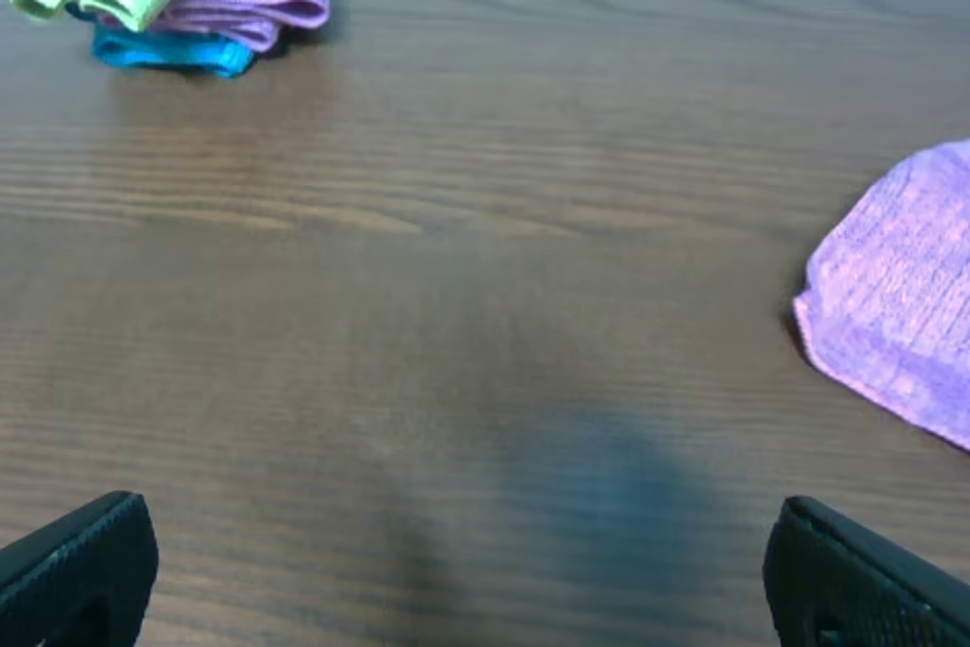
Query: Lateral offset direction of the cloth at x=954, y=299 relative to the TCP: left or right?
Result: Right
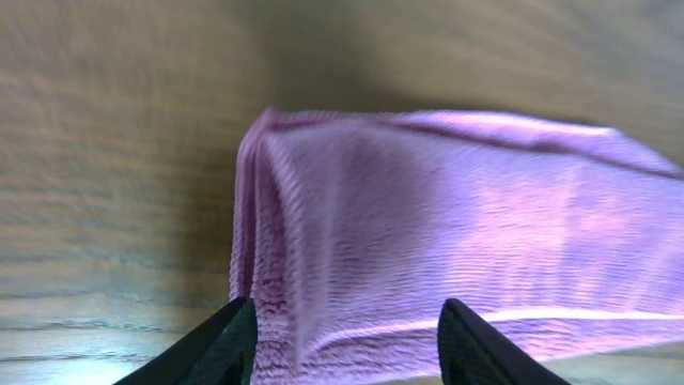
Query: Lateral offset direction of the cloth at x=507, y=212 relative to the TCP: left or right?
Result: Right
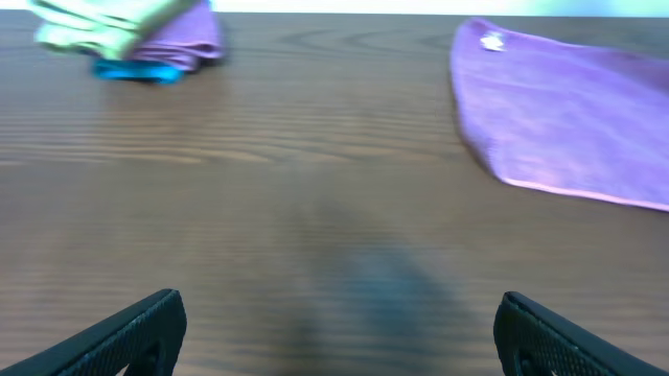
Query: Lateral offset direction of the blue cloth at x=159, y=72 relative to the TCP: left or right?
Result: Left
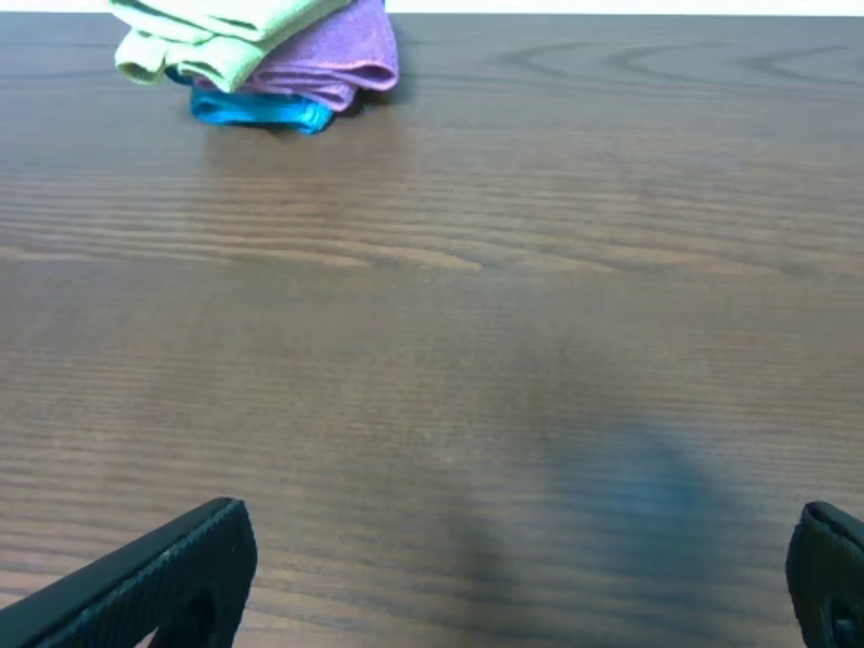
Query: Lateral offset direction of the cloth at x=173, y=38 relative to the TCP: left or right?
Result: Left
